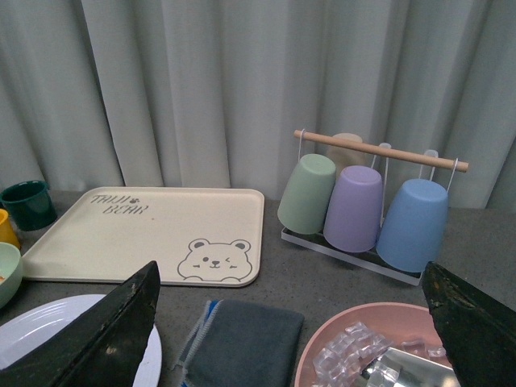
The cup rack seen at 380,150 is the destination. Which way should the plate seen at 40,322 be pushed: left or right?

Right

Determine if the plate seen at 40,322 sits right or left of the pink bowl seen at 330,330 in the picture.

Left

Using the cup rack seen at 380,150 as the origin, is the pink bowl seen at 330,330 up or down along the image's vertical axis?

Down

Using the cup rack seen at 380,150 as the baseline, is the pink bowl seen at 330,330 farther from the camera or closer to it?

Closer

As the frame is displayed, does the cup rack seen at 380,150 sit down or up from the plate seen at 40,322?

Up

